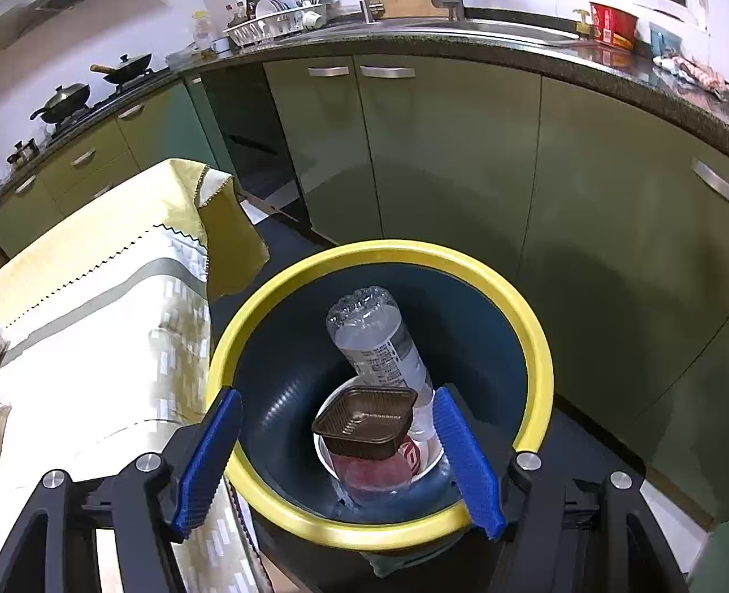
Question: How far from the camera would you say the yellow-rimmed blue bin at column 534, row 342 is? No need to be exact.
Answer: 21 centimetres

Question: Identify whichever of the spot at pixel column 478, row 505 and the spot at pixel column 241, row 161 lies farther from the camera.
Answer: the spot at pixel column 241, row 161

Question: Camera-to-spot at pixel column 336, row 304 range? No need to be exact.
Answer: 30 centimetres

Question: Distance of the spot at pixel column 400, row 66 from the lens? No need to be exact.
Answer: 55 centimetres

Question: Is the spot at pixel column 390, row 327 at a shallower depth than the spot at pixel column 596, row 488? Write 1 for yes and 0 for no.
Answer: 0

Question: Depth of the spot at pixel column 452, row 94 from the viewer? No need to be exact.
Answer: 51 centimetres

